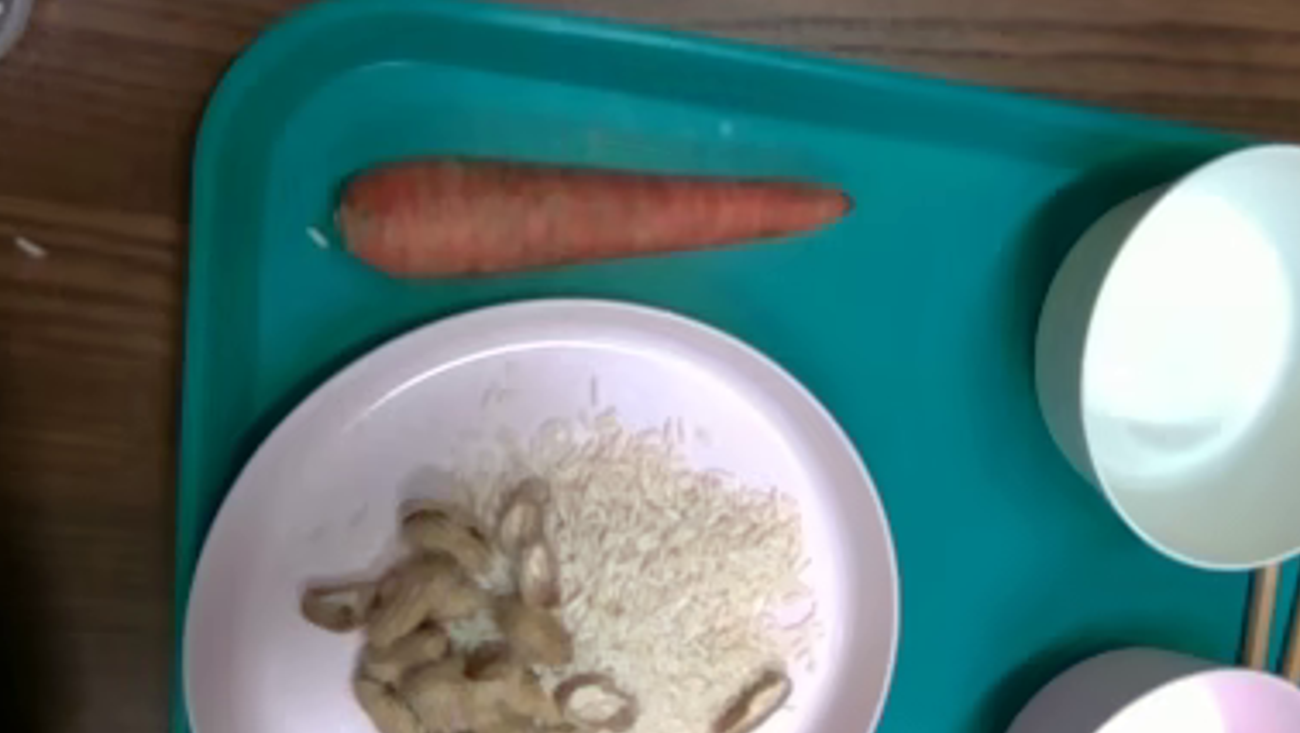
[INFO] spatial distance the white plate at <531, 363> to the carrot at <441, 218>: 1.8 in.
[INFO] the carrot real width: 0.8 in.
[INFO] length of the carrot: 4.9 in.
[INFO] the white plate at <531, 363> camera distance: 11.4 in.
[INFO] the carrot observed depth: 10.1 in.
